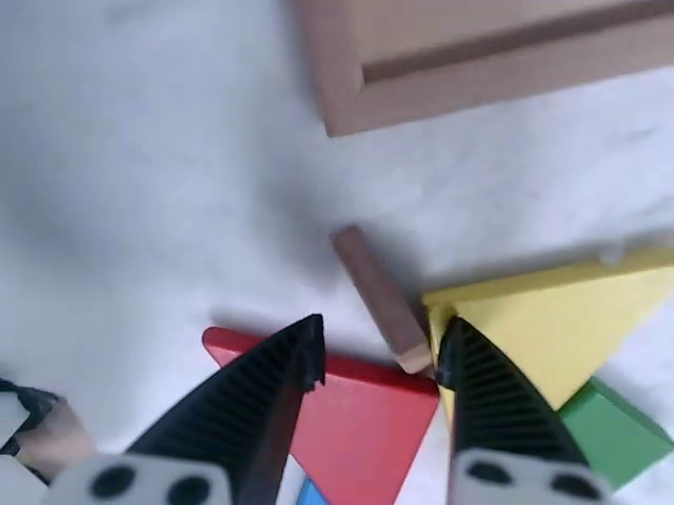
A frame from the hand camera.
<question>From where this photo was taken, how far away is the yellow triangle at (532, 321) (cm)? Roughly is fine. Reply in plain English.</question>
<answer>From the lens, the yellow triangle at (532, 321) is about 12cm away.</answer>
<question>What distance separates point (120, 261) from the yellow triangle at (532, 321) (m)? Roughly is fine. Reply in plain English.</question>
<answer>Measured point to point, point (120, 261) and the yellow triangle at (532, 321) are 0.11m apart.</answer>
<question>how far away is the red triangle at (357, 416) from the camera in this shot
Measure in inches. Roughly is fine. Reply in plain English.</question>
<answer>The distance between the lens and the red triangle at (357, 416) is 5in.</answer>
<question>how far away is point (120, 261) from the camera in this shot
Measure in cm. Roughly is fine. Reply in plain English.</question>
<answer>Point (120, 261) lies at roughly 13cm from the camera.</answer>
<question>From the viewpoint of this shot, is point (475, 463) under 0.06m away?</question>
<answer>no</answer>
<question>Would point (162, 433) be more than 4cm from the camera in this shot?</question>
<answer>yes</answer>
